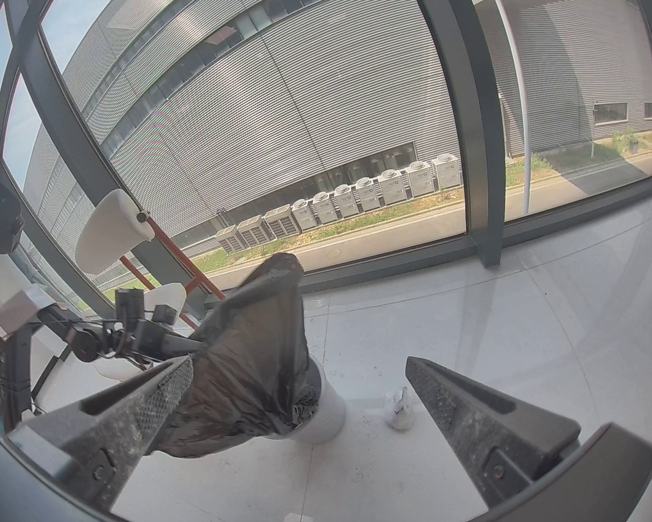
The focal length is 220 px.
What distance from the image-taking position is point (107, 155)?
0.720m

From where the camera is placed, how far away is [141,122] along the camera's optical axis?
2.095ft

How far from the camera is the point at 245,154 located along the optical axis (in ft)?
2.425

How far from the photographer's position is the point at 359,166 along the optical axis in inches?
29.52

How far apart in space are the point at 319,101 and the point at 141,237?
675mm

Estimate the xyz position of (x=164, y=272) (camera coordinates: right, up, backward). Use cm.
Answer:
(-84.6, -6.7, -100.9)

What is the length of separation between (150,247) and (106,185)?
0.392 m

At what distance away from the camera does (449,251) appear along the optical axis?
0.843 metres

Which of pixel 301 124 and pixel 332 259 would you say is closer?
pixel 301 124

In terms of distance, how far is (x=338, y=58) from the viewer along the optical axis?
52.7cm

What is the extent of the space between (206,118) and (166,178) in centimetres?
35.7

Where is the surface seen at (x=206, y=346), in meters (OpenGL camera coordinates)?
(-0.165, -0.123, -0.280)

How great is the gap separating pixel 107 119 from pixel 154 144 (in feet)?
1.017

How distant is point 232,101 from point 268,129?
16.3cm

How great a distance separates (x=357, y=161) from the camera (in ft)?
2.428

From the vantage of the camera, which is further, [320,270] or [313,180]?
[320,270]

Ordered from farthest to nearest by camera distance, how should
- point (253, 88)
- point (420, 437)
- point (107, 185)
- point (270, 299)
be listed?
point (107, 185) > point (253, 88) > point (420, 437) > point (270, 299)

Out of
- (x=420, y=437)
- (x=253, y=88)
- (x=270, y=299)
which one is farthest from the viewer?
(x=253, y=88)

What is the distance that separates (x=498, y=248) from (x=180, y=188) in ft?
4.262

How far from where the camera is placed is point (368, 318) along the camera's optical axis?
0.833 meters

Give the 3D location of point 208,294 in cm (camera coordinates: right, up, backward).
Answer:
(-72.1, -21.2, -127.1)

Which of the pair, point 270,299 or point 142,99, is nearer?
point 270,299

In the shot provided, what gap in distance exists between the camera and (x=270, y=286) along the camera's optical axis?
0.297 meters
